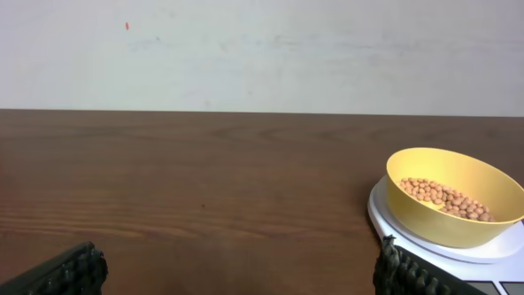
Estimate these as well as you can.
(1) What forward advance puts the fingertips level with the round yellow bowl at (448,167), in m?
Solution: Measured along the approach axis, the fingertips are short of the round yellow bowl at (448,167) by 0.212 m.
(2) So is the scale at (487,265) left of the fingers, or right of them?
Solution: The side of the gripper that the scale at (487,265) is on is the right.
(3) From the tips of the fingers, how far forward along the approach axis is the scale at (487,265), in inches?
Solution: The approach-axis offset between the TCP and the scale at (487,265) is 4.9 in.
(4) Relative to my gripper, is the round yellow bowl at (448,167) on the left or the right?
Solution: The lateral correction needed for the round yellow bowl at (448,167) is to the right.
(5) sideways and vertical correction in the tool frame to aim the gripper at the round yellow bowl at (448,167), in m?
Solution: Aligning the claw with the round yellow bowl at (448,167) in the gripper's own frame takes 0.230 m right and 0.076 m down.
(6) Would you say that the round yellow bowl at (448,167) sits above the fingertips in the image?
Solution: Yes.
